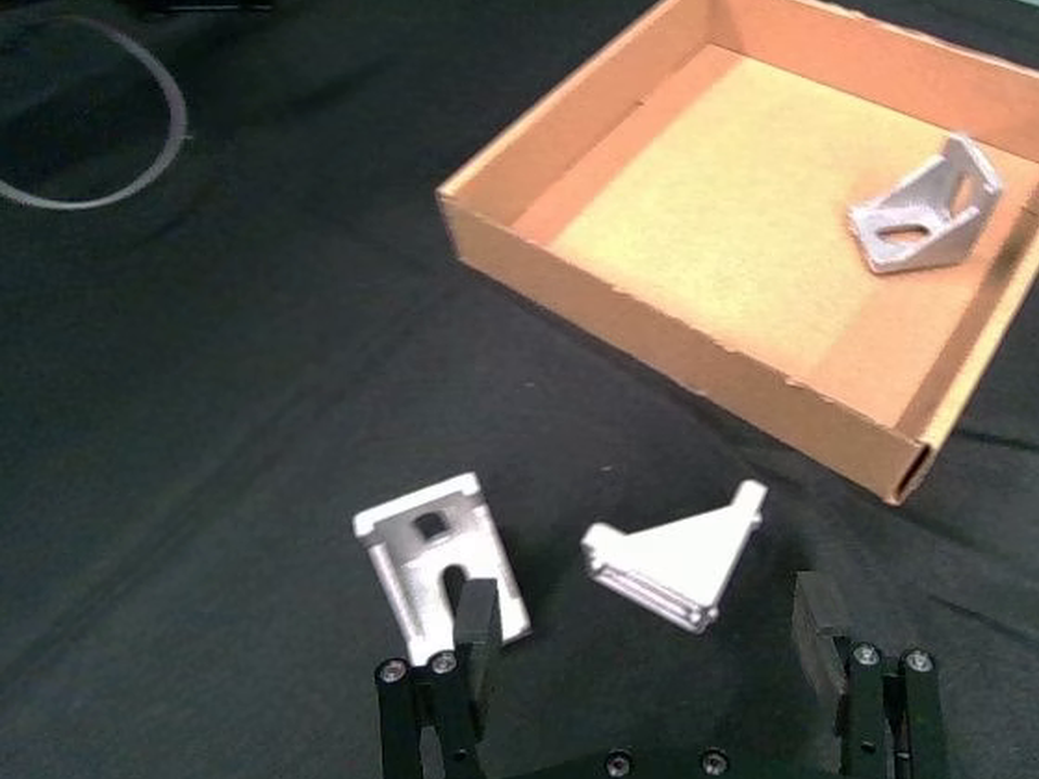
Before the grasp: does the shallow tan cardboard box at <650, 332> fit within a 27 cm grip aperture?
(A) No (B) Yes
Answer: B
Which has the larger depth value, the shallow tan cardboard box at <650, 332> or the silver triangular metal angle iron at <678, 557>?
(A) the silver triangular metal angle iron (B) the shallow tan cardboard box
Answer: B
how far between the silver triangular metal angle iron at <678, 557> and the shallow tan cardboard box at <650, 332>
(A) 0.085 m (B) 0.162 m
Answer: A
